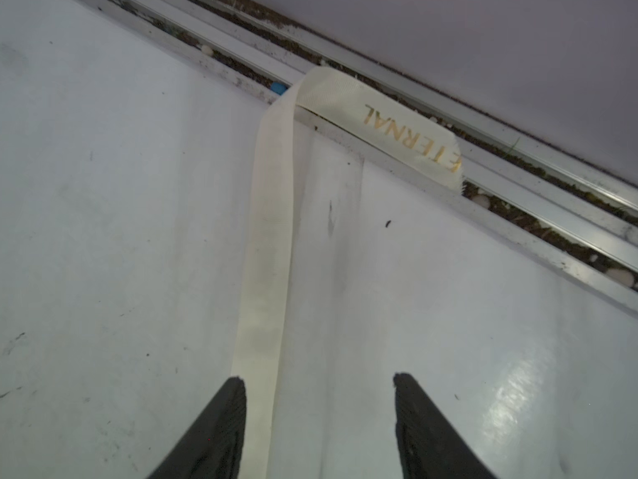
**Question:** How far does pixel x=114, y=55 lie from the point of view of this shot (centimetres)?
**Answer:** roughly 17.7 centimetres

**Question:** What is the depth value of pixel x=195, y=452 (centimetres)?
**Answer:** roughly 6.4 centimetres

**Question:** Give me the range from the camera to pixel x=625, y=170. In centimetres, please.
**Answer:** roughly 15.6 centimetres

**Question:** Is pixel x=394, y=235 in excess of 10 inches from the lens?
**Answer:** no

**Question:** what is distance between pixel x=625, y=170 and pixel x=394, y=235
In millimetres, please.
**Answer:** roughly 139 millimetres

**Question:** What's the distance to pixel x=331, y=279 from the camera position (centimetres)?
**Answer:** roughly 14.3 centimetres

